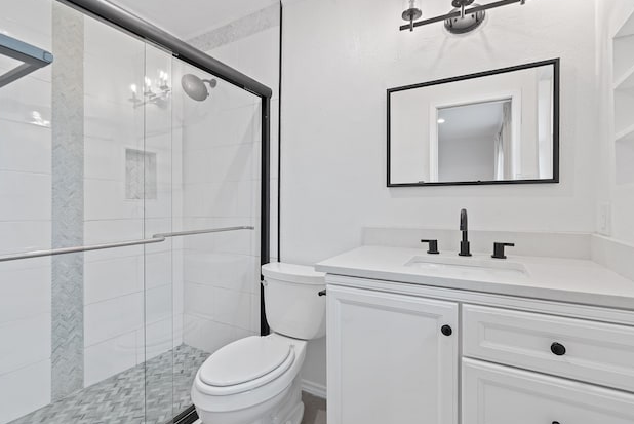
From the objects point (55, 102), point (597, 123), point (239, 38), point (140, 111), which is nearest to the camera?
point (597, 123)

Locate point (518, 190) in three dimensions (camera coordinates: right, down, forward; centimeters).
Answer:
(88, -9, 126)

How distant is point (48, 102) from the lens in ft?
4.66

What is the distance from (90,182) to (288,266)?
118 centimetres

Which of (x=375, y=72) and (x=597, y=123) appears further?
(x=375, y=72)

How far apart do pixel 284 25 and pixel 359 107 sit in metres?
0.79

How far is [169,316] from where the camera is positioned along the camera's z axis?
6.22ft

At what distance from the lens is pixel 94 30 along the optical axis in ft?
5.02

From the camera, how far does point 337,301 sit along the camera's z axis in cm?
109

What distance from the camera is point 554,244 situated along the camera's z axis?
119cm

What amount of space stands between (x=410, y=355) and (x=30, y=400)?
5.70 feet

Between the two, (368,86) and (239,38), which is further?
(239,38)

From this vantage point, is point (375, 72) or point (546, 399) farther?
point (375, 72)

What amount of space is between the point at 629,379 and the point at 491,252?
0.64 m

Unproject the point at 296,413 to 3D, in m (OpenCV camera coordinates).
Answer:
(-0.10, 1.05, 1.51)

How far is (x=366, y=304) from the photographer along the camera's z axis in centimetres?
103

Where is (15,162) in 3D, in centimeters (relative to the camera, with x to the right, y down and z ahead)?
(-136, -22, 132)

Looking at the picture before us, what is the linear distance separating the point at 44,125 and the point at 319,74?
4.70ft

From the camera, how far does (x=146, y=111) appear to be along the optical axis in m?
1.74

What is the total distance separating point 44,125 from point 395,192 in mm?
1765

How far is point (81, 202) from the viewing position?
156 centimetres

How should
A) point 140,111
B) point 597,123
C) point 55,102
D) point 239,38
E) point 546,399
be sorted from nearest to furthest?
point 546,399 < point 597,123 < point 55,102 < point 140,111 < point 239,38

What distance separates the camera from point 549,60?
3.96 feet
